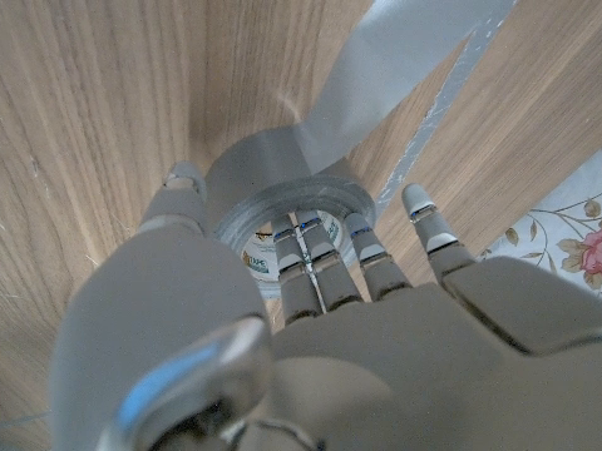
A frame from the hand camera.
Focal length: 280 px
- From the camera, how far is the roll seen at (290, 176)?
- approx. 15.2cm
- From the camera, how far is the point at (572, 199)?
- approx. 37.1cm
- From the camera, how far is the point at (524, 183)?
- approx. 34.4cm
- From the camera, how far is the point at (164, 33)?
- approx. 13.3cm
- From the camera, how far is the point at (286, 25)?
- approx. 14.9cm
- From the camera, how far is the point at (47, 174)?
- approx. 16.0cm
